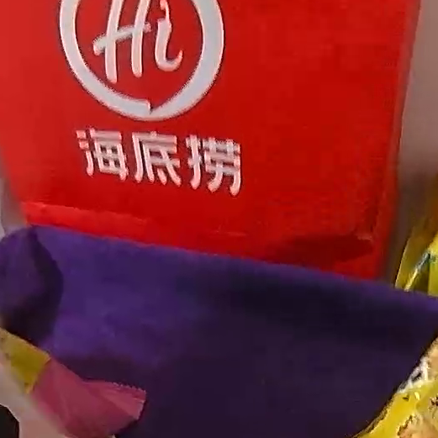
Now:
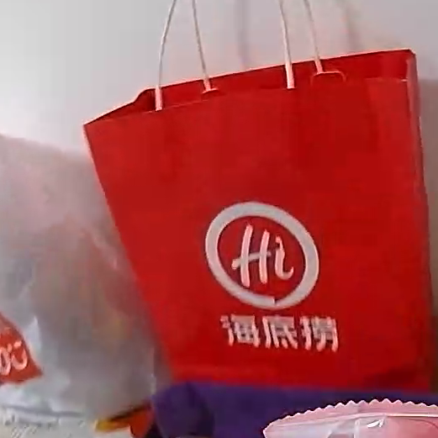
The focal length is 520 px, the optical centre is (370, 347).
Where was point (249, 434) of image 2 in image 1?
[110, 310]
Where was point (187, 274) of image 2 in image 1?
[33, 63]
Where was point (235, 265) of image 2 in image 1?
[98, 46]
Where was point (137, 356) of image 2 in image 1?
out of view
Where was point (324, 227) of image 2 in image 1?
out of view
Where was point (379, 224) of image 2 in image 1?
out of view
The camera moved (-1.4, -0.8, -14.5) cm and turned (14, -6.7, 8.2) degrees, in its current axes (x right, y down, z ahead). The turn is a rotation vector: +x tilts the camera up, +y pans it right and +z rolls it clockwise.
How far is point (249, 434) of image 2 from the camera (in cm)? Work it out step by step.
In image 1: (110, 310)
Lens distortion: too large to triangulate
Estimated depth ≈ 42.2 cm
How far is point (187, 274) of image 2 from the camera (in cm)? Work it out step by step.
In image 1: (33, 63)
Lens distortion: too large to triangulate
Estimated depth ≈ 37.1 cm
